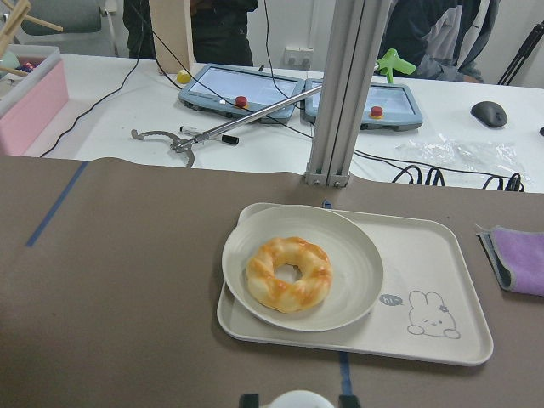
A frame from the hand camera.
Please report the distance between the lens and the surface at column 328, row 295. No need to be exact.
Depth: 0.47 m.
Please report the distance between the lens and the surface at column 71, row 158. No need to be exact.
Depth: 0.83 m.
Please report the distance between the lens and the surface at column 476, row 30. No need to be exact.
Depth: 1.31 m.
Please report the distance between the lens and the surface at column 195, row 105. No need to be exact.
Depth: 1.00 m.
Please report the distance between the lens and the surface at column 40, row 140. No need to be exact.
Depth: 0.87 m.
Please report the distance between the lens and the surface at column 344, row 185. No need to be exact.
Depth: 0.64 m.
